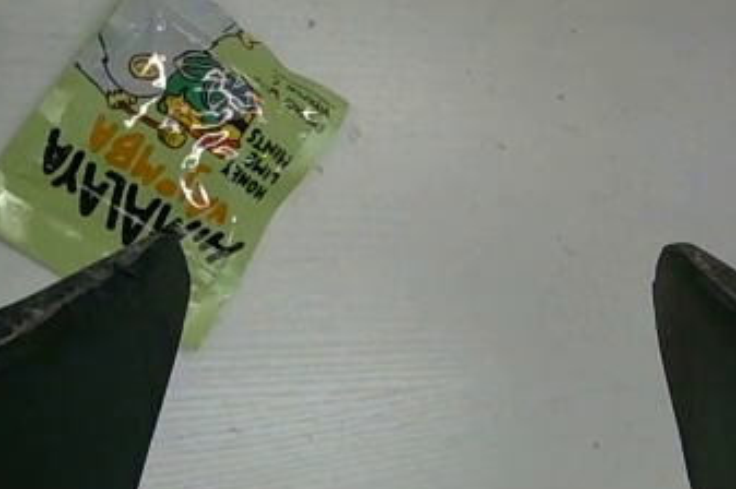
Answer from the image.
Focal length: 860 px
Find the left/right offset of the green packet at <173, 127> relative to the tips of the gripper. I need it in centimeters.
Left 9.0 cm.
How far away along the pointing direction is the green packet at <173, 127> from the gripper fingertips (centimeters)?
11.6 cm.
